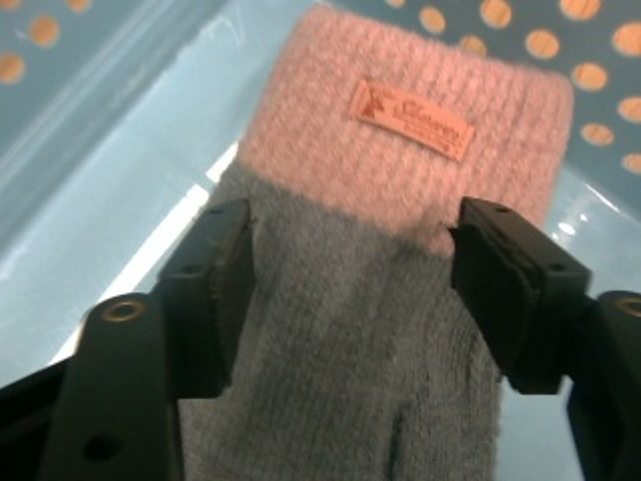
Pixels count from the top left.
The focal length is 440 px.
Compute the depth of the spot at pixel (x=305, y=177) in camera coordinates.
approximately 12.6 centimeters
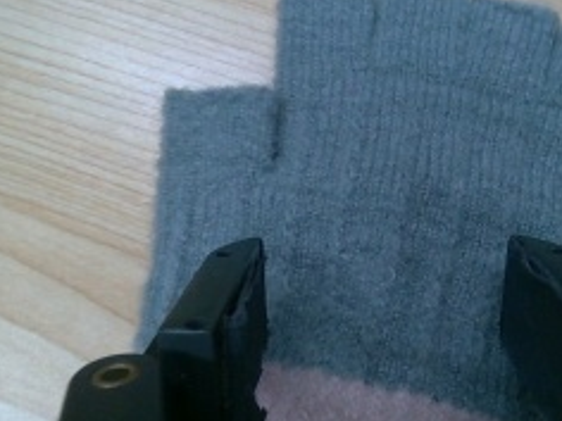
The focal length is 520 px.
Compute the depth of the spot at pixel (x=132, y=396) in camera coordinates.
approximately 6.1 centimeters
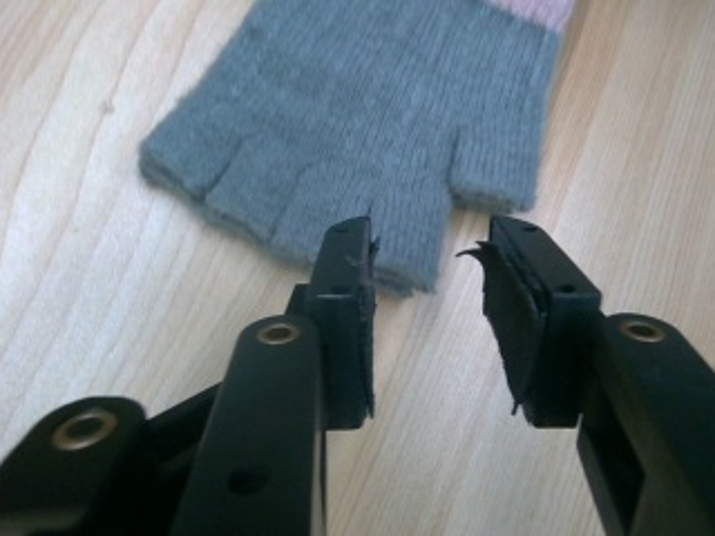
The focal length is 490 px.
Compute the depth of the spot at pixel (x=515, y=43) in camera coordinates.
approximately 18.3 centimeters
